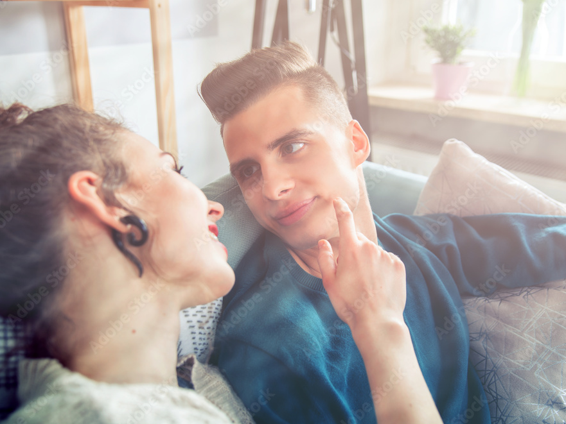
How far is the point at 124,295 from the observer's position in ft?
1.22

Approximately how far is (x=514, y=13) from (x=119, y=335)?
67.7 inches

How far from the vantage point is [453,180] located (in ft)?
2.88

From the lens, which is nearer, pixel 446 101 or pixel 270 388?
pixel 270 388

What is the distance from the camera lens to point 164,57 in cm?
64

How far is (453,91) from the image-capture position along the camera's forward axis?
1.44m

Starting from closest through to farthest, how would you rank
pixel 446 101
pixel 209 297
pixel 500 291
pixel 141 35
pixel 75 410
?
pixel 75 410, pixel 209 297, pixel 500 291, pixel 141 35, pixel 446 101

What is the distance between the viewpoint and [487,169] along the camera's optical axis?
86 cm

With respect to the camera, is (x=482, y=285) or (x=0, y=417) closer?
(x=0, y=417)

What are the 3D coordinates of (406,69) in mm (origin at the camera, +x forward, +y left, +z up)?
(1714, -484, 559)

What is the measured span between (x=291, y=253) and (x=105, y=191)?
26 cm

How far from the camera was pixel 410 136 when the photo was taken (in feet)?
5.61

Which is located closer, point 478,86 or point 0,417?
point 0,417

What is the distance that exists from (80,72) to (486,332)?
789 mm

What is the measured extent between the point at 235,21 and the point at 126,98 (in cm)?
33

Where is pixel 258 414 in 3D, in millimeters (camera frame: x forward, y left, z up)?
(437, 24, -202)

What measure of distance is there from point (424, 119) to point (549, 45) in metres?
0.47

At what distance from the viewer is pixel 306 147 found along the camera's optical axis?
542mm

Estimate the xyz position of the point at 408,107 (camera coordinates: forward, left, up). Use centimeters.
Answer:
(150, -43, 36)

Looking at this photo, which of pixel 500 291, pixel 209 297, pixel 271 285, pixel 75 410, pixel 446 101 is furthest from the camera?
pixel 446 101

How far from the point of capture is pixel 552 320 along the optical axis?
633mm

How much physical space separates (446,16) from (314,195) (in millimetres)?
1431

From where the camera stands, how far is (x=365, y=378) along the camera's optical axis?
0.47 m
